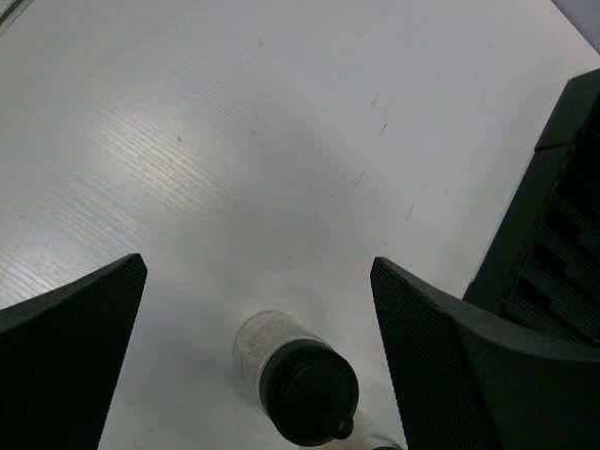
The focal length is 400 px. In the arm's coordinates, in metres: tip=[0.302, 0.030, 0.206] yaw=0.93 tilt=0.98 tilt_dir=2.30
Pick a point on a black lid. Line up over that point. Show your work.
Black lid: at (308, 384)
Spot straight below the gripper: (198, 250)
Error right in the picture ≈ 0.058 m
Error up in the picture ≈ -0.079 m
Picture right, in the arm's axes = (cos(yaw), sin(yaw)) = (cos(0.93), sin(0.93)) = (0.598, 0.802)
Picture up, in the arm's axes = (-sin(yaw), cos(yaw)) = (-0.802, 0.598)
Move = error right × picture right + error up × picture up = 0.058 × (0.598, 0.802) + (-0.079) × (-0.802, 0.598) = (0.098, -0.001) m
Target = tip + move = (0.302, 0.030) + (0.098, -0.001) = (0.400, 0.029) m
Distance to move = √(0.098² + (-0.001)²) = 0.098 m
Lined up before the move (within 0.02 m)? 0.098 ≥ 0.02, so no
